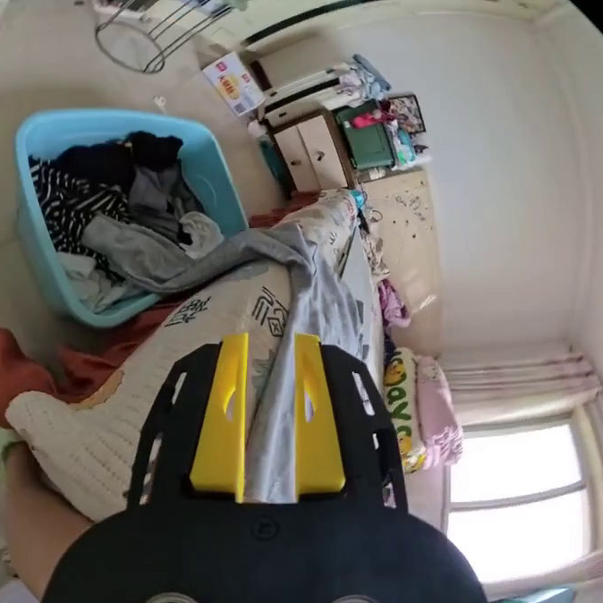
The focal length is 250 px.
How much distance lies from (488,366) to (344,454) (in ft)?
9.79

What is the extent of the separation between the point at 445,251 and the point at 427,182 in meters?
0.66

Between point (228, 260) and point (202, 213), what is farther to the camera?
point (202, 213)

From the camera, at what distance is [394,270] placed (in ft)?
7.54

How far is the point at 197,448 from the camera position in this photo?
0.06 metres

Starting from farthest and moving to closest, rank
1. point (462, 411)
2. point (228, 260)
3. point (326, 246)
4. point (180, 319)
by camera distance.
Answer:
point (462, 411), point (326, 246), point (228, 260), point (180, 319)

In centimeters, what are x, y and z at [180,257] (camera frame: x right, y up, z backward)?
(-23.6, 9.2, -45.5)

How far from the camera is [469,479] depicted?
1619 millimetres

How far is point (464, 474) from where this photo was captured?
1.68 metres

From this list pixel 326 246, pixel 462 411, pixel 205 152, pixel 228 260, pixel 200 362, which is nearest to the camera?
pixel 200 362

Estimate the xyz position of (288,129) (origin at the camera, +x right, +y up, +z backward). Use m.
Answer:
(-0.058, 1.185, -1.516)

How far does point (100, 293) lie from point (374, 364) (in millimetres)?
1364

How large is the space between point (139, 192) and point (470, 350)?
3271 millimetres

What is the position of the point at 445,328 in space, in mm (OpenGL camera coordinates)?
(1621, -264, -2563)

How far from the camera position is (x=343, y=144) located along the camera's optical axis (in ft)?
5.41

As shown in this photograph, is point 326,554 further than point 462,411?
No

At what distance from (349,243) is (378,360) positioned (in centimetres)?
91.5

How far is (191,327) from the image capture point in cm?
28.4

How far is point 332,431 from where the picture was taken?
72 millimetres

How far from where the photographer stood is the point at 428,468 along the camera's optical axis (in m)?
1.53

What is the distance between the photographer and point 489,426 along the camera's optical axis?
6.336 ft
